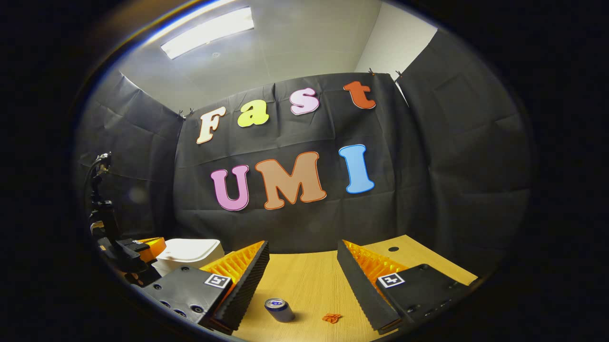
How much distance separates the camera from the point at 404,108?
0.76 metres

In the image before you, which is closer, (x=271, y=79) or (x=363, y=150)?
(x=363, y=150)

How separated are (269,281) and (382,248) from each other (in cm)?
60.0

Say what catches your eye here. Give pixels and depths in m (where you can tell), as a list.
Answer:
- bin (190, 251)
- small pop can (279, 308)
- wooden table (309, 275): 0.574 m
- dark cable (87, 180)
- crumpled orange paper (331, 318)

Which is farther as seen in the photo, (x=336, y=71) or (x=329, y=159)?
(x=336, y=71)

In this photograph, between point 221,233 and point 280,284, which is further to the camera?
point 221,233

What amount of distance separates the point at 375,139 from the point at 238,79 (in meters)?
1.77

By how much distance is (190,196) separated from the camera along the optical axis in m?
0.91

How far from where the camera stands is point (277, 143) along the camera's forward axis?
0.89 metres

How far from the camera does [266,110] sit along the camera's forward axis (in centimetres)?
92.0

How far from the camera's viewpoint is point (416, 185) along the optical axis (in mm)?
742

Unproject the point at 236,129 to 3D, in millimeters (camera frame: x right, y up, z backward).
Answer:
(-418, 428, -934)

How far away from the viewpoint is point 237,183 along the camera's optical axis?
35.55 inches

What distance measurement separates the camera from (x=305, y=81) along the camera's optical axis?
90.9cm

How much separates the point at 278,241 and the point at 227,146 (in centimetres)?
75.2

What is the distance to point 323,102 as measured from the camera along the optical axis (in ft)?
2.83

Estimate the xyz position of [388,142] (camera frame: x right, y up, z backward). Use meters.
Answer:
(0.530, 0.293, -0.784)

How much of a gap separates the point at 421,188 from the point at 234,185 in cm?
115.2
